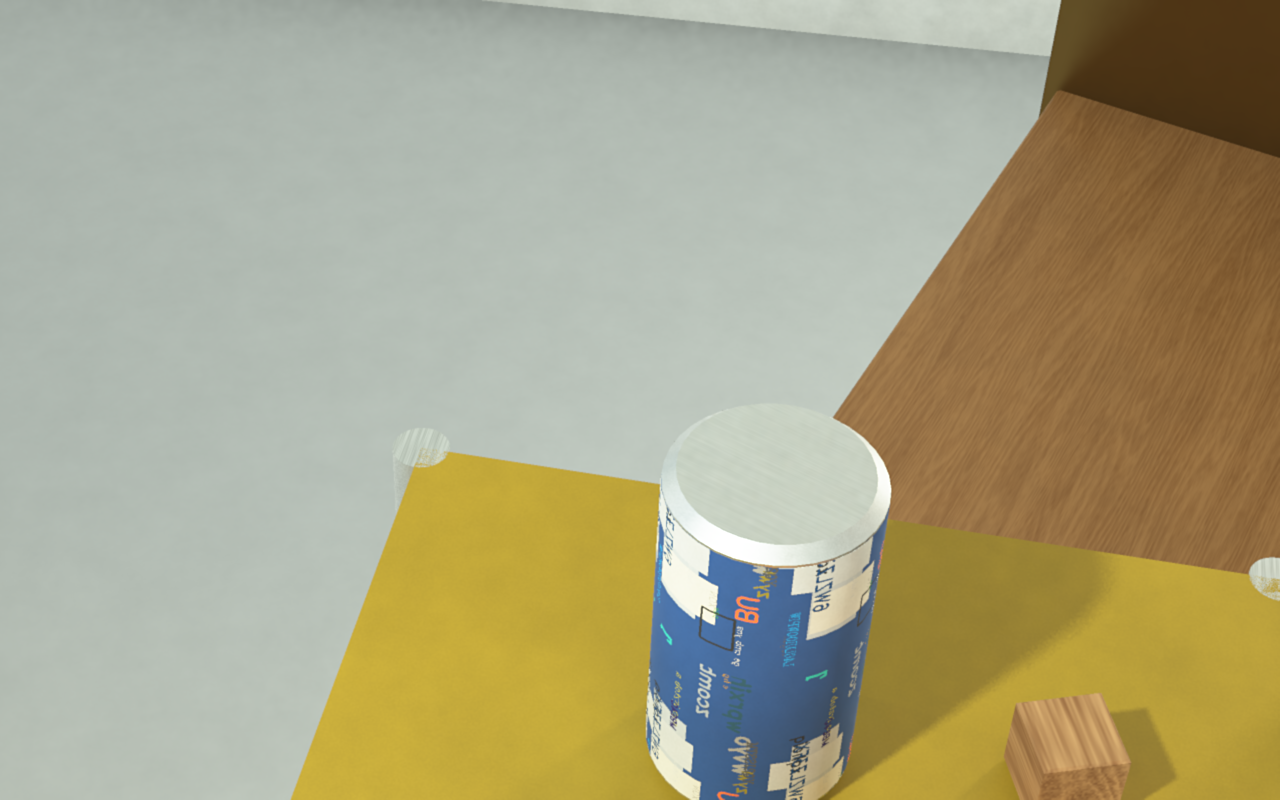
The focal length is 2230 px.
Input: Give me the depth of point (981, 65). A rough figure will do. Say it as you would aloud.
Output: Three hundred thirty-seven centimetres.
Input: What's the distance from my viewpoint to the block seen at (1066, 750)? A rough figure will do. Say it as you would aloud.
Output: Sixty-nine centimetres.
Input: Which object lies further away from the lens, point (1093, 199) or the can seen at (762, 602)?
Output: Point (1093, 199).
